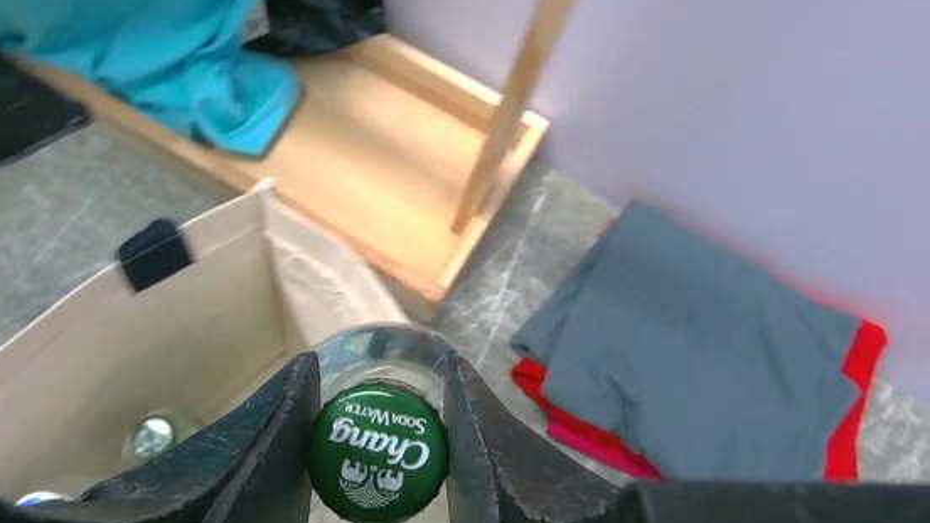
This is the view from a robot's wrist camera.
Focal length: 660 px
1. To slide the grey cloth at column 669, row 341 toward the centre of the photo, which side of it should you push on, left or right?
Right.
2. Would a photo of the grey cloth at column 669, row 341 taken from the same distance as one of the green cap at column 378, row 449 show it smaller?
No.
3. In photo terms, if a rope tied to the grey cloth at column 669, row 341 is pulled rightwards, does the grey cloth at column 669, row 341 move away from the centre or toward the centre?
Away from the centre.
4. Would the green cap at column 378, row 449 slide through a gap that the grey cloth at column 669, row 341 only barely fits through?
Yes.
